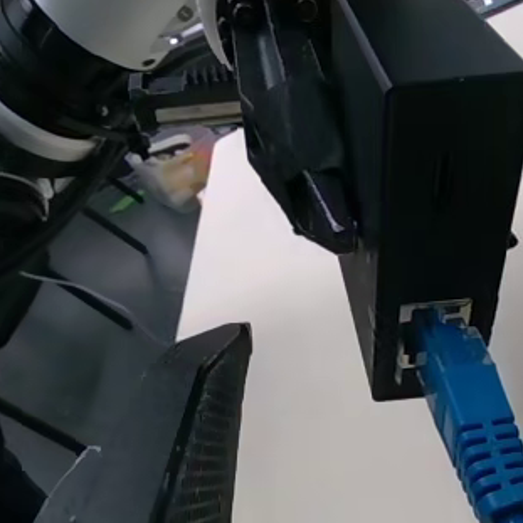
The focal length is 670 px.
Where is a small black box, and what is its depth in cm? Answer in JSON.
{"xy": [436, 93], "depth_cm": 9.0}
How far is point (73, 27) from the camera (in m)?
0.207
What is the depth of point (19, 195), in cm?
25.7
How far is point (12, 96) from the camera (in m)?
0.228
